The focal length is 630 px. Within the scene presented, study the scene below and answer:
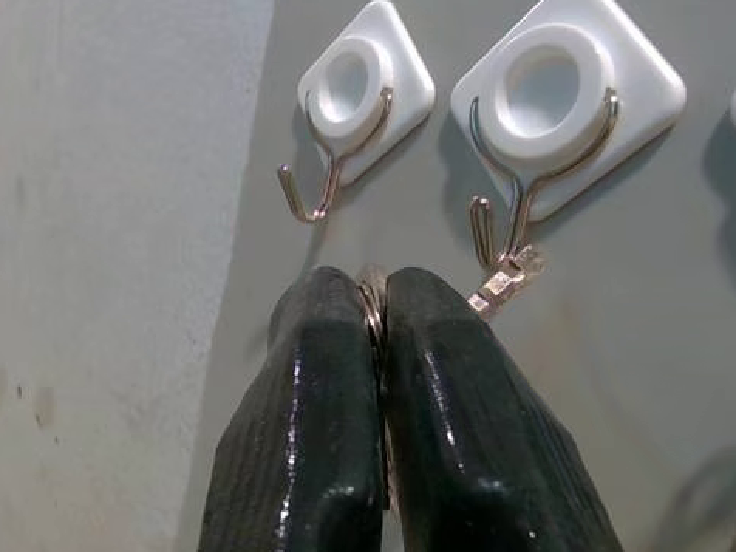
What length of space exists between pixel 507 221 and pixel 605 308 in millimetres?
30

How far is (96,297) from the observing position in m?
0.310

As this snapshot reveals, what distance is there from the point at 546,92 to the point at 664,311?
52mm

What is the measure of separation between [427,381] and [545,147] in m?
0.082

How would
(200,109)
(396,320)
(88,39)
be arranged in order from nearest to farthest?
(396,320) < (200,109) < (88,39)

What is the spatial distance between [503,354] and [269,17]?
0.180 m

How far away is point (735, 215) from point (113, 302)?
0.866ft

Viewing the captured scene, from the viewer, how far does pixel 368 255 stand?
18.4 cm

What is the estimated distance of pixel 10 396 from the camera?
39.3cm

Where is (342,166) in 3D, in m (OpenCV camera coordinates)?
(-0.008, -0.032, 0.182)

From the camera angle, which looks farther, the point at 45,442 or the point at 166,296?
the point at 45,442

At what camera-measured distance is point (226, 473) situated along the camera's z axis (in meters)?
0.062

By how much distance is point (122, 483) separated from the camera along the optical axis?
0.922ft

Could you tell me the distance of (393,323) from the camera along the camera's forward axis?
8.1cm

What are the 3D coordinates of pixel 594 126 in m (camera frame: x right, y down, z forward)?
(0.045, -0.030, 0.127)

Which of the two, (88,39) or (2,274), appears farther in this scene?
(2,274)

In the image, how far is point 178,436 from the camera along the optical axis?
0.251 m

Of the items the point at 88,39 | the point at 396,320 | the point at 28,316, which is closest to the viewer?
the point at 396,320

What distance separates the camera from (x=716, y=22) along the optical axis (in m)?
0.119

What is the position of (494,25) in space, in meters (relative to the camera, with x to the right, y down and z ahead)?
(0.031, -0.062, 0.153)

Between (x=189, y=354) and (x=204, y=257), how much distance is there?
0.041m

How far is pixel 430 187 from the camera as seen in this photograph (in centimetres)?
16.8

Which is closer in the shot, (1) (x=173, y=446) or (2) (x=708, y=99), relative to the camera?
(2) (x=708, y=99)
